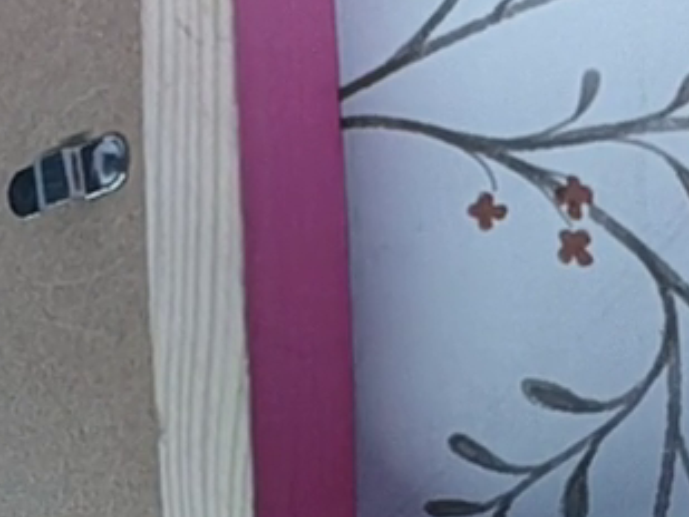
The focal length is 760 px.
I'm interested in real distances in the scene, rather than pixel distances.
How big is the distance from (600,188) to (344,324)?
0.034 meters

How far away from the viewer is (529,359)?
0.261ft

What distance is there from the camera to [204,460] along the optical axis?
8.3 centimetres

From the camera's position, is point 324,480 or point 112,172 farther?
point 112,172

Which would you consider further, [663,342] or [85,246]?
[85,246]

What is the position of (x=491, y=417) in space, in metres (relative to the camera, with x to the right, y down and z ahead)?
(0.016, 0.017, 0.082)

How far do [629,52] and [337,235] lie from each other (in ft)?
0.130

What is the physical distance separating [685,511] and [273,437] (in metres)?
0.045

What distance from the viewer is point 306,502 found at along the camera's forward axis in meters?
0.086

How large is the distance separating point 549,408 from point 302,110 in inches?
1.72

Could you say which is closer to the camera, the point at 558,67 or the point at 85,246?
the point at 558,67

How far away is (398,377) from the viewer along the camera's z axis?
0.291ft

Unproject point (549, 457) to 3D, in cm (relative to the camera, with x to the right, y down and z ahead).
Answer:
(2.2, 2.1, 7.8)

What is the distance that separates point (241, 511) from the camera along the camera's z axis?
80mm

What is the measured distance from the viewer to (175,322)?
0.086 meters

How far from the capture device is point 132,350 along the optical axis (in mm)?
107

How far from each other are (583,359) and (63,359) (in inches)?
3.26

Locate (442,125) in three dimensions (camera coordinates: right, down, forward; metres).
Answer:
(0.011, -0.015, 0.085)

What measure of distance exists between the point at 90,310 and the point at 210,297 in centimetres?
4.0

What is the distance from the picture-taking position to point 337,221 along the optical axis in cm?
9.1

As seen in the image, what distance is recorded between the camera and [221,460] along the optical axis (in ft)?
0.269
